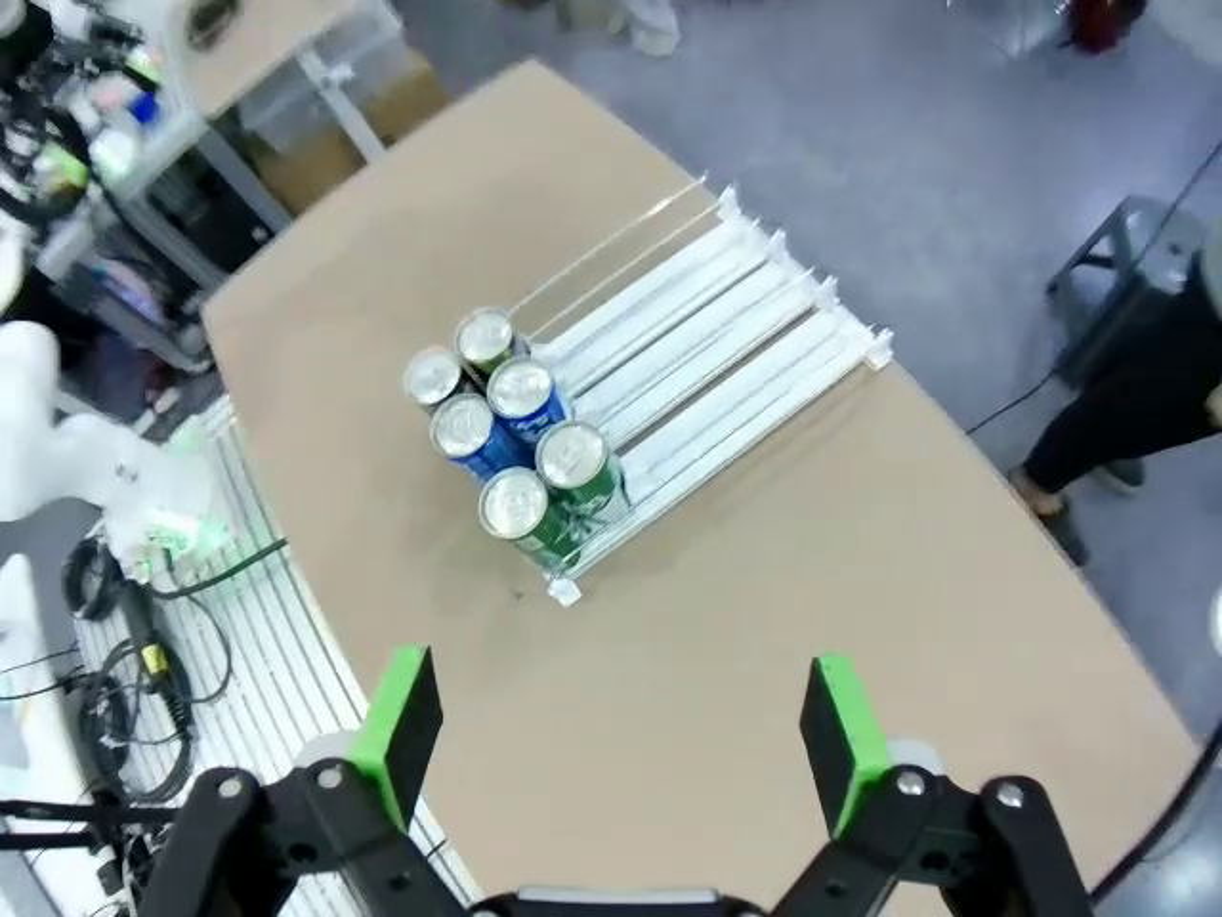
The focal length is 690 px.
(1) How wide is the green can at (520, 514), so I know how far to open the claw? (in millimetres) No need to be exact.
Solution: 42 mm
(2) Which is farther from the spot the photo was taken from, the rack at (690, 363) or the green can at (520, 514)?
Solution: the rack
